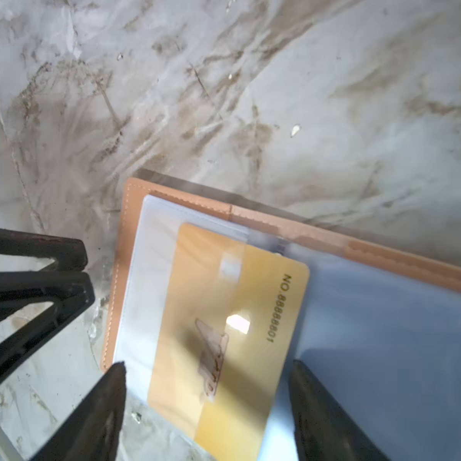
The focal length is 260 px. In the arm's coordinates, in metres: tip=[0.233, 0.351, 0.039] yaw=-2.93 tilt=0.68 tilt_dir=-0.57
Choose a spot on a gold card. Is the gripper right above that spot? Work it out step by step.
Gold card: pixel (227, 304)
Spot straight below the gripper: (221, 364)
Gap right in the image ≈ 0.003 m
Gap up in the image ≈ 0.023 m
Image right, in the arm's axes = (cos(yaw), sin(yaw)) = (cos(-2.93), sin(-2.93)) = (-0.978, -0.210)
Image up, in the arm's axes = (-sin(yaw), cos(yaw)) = (0.210, -0.978)
Move = gap right × image right + gap up × image up = 0.003 × (-0.978, -0.210) + 0.023 × (0.210, -0.978) = (0.002, -0.023) m
Target = tip + move = (0.233, 0.351) + (0.002, -0.023) = (0.235, 0.328) m
Distance to move = √(0.002² + (-0.023)²) = 0.023 m
Lined up (within 0.02 m)? 0.023 ≥ 0.02, so no
